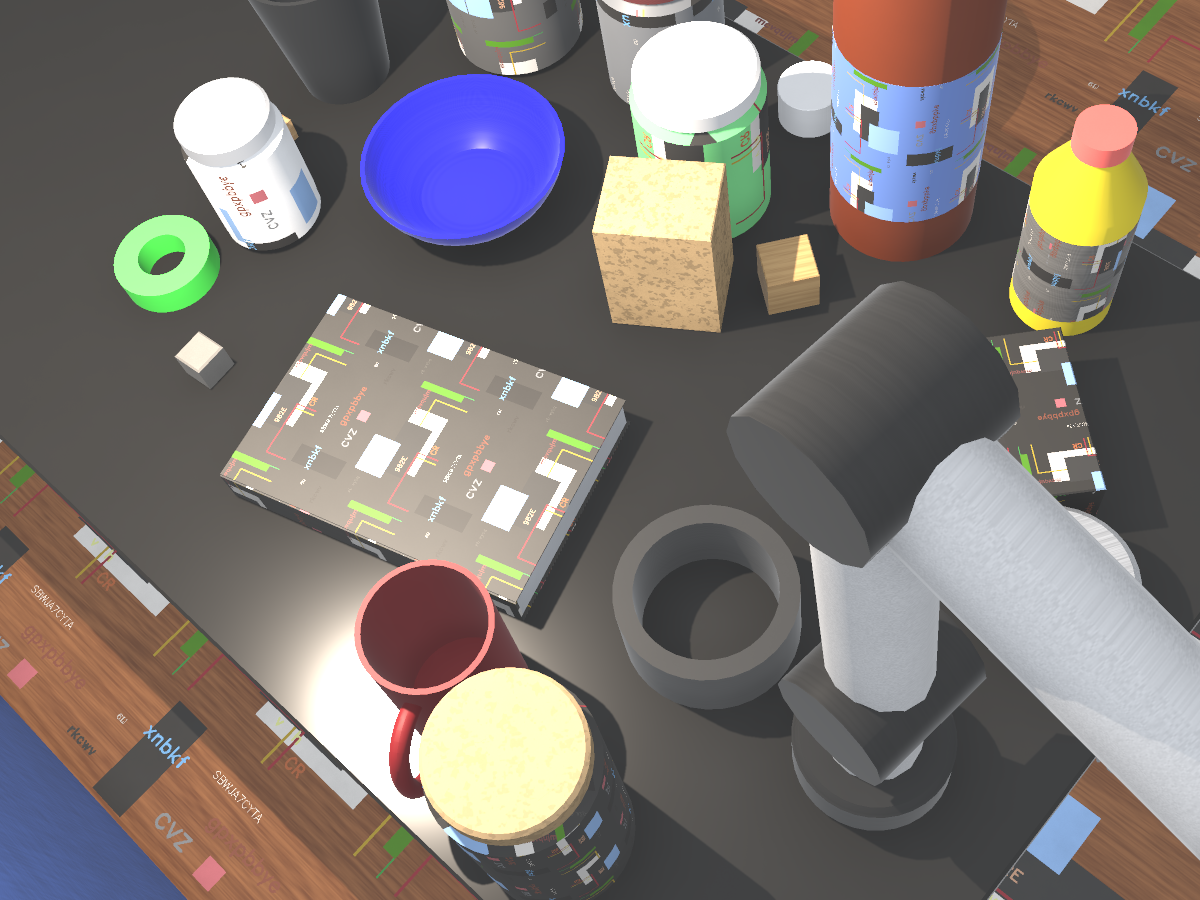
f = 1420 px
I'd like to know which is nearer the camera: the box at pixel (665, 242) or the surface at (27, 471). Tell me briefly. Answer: The box at pixel (665, 242) is closest.
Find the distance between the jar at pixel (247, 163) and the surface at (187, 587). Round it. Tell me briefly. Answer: Best guess: 26 cm.
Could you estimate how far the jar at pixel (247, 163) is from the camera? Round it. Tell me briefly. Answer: The jar at pixel (247, 163) sits about 86 cm away.
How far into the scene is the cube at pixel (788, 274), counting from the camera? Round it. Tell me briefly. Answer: Its depth is about 83 cm.
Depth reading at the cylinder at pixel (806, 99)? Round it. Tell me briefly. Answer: Approximately 90 cm.
